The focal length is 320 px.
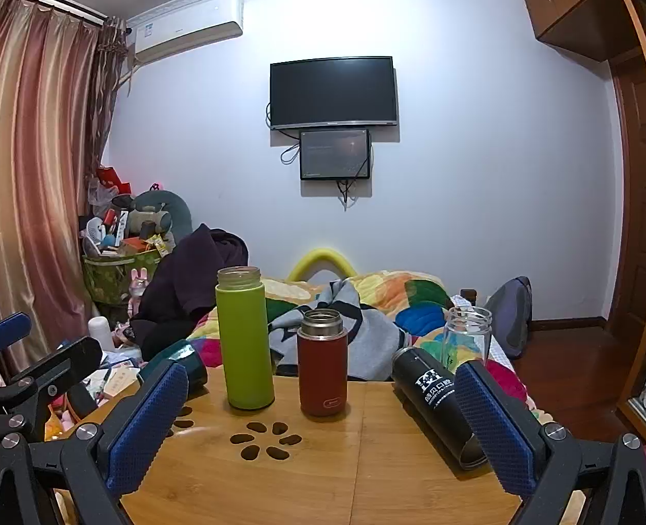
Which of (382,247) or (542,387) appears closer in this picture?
(542,387)

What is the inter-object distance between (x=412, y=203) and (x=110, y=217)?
1.969 meters

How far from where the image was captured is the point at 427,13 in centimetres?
151.4

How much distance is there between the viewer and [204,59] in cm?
177.2

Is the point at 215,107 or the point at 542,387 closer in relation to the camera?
the point at 542,387

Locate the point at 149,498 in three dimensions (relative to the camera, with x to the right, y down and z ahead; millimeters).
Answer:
(-163, 218, 201)

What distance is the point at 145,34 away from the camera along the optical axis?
161.0cm

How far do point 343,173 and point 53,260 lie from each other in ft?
5.974

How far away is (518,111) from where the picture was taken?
1.569 m

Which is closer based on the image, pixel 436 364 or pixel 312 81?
pixel 436 364

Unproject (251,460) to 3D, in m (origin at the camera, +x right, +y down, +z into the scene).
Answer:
(-0.074, 0.206, 0.279)

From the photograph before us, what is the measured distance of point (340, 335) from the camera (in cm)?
35.8

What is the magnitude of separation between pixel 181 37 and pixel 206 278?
1.792 metres

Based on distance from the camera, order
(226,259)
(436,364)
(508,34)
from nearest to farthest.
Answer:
1. (436,364)
2. (226,259)
3. (508,34)

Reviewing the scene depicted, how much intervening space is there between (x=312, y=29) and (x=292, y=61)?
0.299 m

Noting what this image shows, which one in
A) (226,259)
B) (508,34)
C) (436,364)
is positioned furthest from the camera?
(508,34)

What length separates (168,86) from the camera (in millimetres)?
1840

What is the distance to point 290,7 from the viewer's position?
1622mm

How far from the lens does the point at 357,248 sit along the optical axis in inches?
75.17

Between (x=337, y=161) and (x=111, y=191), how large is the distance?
159.0 cm

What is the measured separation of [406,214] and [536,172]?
934 mm

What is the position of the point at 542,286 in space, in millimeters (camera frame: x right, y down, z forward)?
(1474, 148, 1764)

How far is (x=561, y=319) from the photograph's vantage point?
5.832ft
